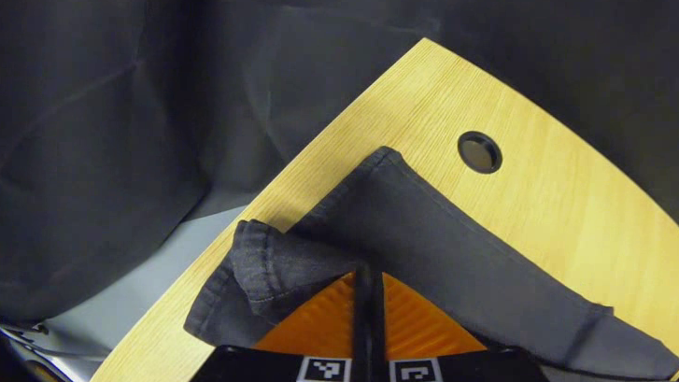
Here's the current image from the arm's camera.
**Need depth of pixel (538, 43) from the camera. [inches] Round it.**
The camera is 12 inches from pixel (538, 43).

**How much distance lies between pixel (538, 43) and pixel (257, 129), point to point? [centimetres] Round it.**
roughly 68 centimetres

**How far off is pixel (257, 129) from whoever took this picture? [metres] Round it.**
Depth: 0.76 metres.

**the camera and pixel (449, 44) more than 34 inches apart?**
no

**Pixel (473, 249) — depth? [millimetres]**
It's 258 millimetres away.

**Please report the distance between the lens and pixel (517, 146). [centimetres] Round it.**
Roughly 32 centimetres from the viewpoint.

